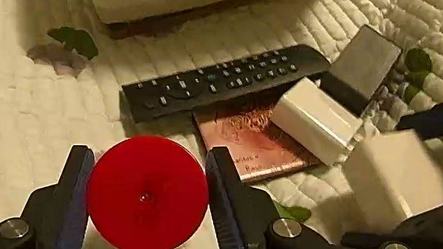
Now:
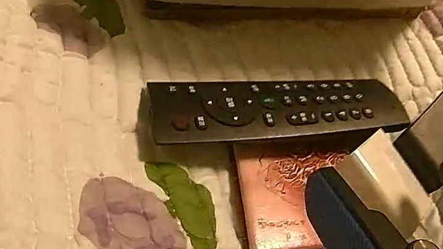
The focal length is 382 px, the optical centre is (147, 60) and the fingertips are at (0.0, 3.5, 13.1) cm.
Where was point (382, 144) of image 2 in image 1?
[308, 88]
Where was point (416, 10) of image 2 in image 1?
out of view
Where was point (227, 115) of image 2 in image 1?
[181, 93]
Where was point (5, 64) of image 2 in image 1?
[18, 90]
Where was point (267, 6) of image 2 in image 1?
[201, 5]
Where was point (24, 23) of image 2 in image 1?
[24, 62]
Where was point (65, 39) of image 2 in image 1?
[56, 67]
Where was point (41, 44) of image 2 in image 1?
[39, 74]
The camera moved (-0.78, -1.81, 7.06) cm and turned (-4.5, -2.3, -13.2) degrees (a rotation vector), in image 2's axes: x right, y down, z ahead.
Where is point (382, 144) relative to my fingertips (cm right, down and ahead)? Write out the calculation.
In image 1: (308, 88)
Lens distortion: too large to triangulate
Estimated depth ≈ 16.4 cm
Right of the camera ≈ 12.0 cm
Down from the camera ≈ 4.2 cm
From the fingertips = (right, down, depth) − fingertips = (12.0, 4.2, 16.4) − (0.0, 3.5, 13.1) = (12.0, 0.7, 3.3) cm
Between the fingers? no
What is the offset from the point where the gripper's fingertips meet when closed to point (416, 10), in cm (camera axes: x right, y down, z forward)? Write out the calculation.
In image 1: out of view, so can't triangulate
Estimated depth ≈ 23.1 cm
Right of the camera ≈ 20.1 cm
Down from the camera ≈ -3.7 cm
From the fingertips = (right, down, depth) − fingertips = (20.1, -3.7, 23.1) − (0.0, 3.5, 13.1) = (20.1, -7.2, 10.0) cm
Between the fingers? no
